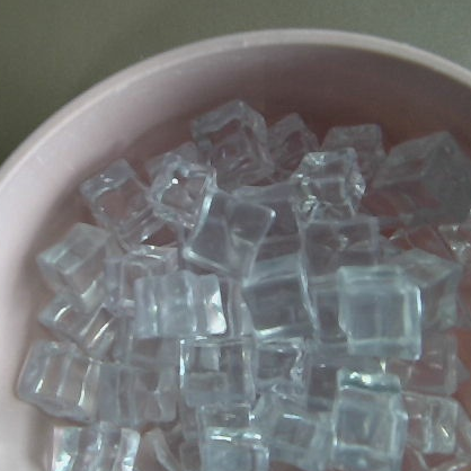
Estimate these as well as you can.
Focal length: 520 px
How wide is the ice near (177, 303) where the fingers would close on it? 0.028m
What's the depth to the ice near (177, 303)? 0.167m
